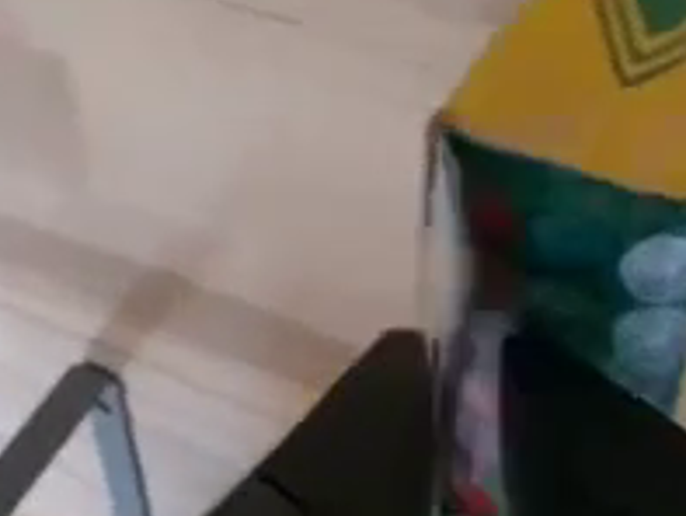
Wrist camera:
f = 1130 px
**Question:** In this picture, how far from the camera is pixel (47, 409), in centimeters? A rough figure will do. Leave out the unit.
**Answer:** 36

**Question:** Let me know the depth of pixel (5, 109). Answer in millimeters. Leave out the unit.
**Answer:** 299

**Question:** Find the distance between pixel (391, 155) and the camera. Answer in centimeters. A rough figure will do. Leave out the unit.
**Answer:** 24

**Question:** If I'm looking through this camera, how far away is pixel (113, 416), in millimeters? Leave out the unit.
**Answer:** 388

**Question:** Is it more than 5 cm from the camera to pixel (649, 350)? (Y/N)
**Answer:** Y.

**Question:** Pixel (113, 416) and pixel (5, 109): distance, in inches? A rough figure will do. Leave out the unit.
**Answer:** 5

